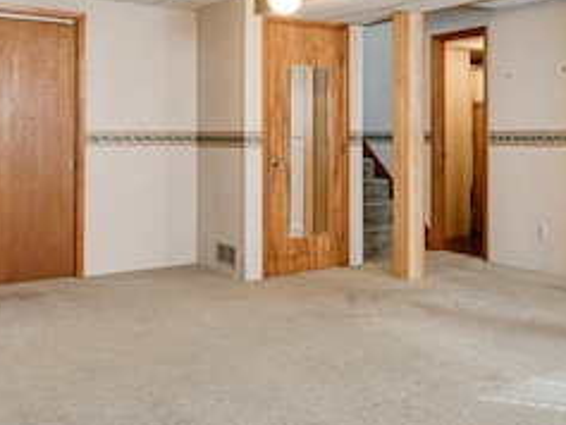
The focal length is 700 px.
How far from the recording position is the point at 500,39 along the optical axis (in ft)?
20.1

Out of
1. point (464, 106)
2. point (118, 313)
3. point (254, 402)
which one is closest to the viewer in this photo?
point (254, 402)

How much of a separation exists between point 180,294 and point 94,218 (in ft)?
4.36

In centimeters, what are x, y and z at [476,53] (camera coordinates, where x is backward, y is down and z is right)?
(-797, -190, 232)

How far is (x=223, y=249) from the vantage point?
631 cm

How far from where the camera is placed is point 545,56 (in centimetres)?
570

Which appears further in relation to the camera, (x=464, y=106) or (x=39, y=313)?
(x=464, y=106)

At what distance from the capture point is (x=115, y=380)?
3626 millimetres

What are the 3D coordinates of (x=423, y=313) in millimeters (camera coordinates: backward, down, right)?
(-4663, 670, 962)

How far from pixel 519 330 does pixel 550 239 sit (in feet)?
6.12

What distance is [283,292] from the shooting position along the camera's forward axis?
5443 mm

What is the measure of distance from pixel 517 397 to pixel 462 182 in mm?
5337

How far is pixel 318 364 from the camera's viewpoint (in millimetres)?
3719

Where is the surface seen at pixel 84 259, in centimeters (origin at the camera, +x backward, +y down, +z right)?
(-628, 37, -162)

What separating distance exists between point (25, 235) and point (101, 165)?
81 cm

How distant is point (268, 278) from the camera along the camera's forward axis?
19.8 feet

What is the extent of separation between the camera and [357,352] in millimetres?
3893

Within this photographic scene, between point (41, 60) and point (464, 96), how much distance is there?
14.7 feet

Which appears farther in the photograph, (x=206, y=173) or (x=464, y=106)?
(x=464, y=106)

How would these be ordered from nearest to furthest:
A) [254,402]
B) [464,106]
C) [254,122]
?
1. [254,402]
2. [254,122]
3. [464,106]

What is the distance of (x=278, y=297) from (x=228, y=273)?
104cm

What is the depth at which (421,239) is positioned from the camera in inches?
228

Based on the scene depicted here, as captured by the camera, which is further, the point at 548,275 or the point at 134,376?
the point at 548,275
